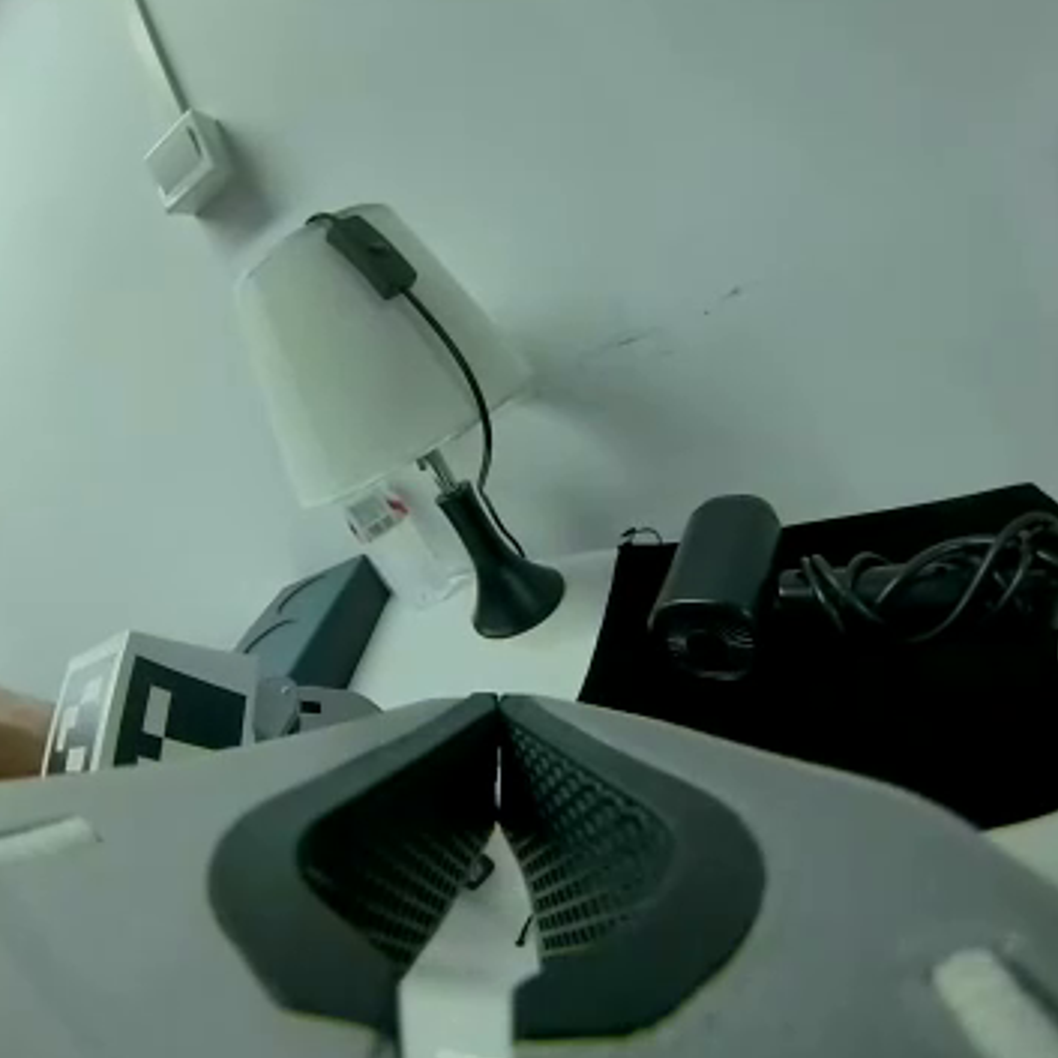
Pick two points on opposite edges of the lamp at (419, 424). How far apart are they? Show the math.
Real size ≈ 15.9 cm
Edges: (328, 503), (510, 347)
Size in pixels = √((510 - 328)² + (503 - 347)²) = 240 px
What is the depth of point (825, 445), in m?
0.41
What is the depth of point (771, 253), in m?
0.36
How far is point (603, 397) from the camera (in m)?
0.44
